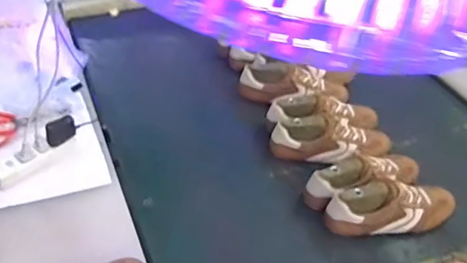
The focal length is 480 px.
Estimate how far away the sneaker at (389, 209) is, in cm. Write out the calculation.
Edges: (323, 210), (455, 204)
Physical span across the view ≈ 24.1 cm
Span in pixels = √((455 - 323)² + (210 - 204)²) = 132 px
Depth = focal length · physical span / span in pixels = 480 · 24.1 / 132 = 87.6 cm
